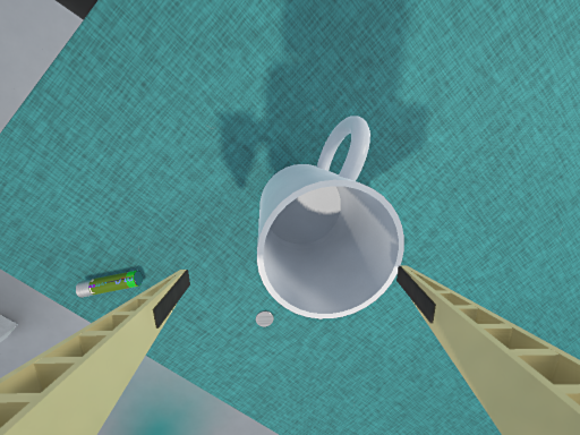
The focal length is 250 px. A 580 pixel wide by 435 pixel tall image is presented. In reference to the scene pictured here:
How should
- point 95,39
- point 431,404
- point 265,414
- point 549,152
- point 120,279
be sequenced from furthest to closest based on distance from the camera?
point 431,404 > point 265,414 > point 549,152 > point 120,279 > point 95,39

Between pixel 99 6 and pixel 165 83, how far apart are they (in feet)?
0.202

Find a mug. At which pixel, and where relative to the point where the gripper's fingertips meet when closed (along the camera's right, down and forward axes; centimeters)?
[327, 233], offset (3.4, -1.3, 11.0)

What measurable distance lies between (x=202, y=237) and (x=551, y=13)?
1.149 ft

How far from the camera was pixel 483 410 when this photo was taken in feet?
1.090

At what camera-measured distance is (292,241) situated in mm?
235

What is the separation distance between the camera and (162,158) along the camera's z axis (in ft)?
0.680

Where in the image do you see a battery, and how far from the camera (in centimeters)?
(109, 283), 21.8 centimeters

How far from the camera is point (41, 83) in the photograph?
0.606ft

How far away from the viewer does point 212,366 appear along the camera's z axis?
0.883ft

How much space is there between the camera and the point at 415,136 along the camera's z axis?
0.223 meters

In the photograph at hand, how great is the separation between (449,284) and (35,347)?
1554 mm

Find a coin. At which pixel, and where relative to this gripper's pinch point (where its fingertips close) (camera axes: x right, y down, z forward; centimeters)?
[264, 318], offset (-2.8, 7.5, 13.2)

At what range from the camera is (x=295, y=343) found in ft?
0.892

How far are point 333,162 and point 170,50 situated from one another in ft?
0.502

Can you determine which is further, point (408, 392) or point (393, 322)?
point (408, 392)

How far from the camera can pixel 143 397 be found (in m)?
1.189

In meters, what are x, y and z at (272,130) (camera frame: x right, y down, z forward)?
(-0.015, -0.073, 0.210)

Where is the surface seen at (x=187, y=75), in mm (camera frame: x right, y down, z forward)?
(-79, -109, 193)

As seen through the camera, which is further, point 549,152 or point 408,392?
point 408,392
